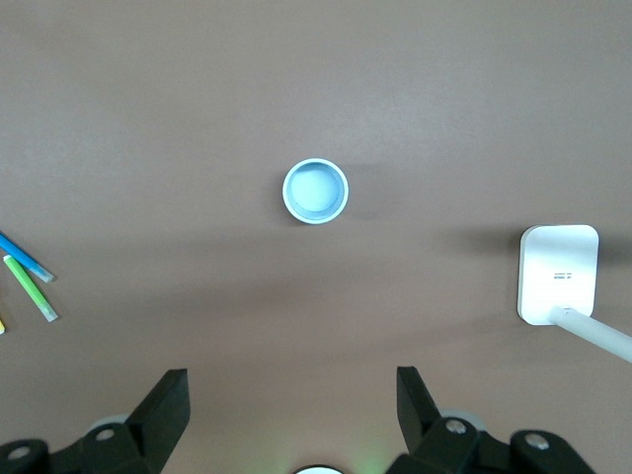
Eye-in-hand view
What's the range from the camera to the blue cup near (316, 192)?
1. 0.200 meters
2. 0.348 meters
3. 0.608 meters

3. 0.608 meters

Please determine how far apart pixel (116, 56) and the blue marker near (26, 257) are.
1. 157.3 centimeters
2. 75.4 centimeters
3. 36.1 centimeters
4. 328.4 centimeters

3. 36.1 centimeters

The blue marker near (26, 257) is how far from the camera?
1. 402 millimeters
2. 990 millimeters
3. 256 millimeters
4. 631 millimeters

4. 631 millimeters

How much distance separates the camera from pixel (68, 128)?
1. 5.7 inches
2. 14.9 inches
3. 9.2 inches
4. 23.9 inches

4. 23.9 inches

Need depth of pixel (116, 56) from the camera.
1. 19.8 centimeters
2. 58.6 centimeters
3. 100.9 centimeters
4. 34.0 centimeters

2. 58.6 centimeters

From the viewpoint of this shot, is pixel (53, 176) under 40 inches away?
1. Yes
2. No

1. Yes

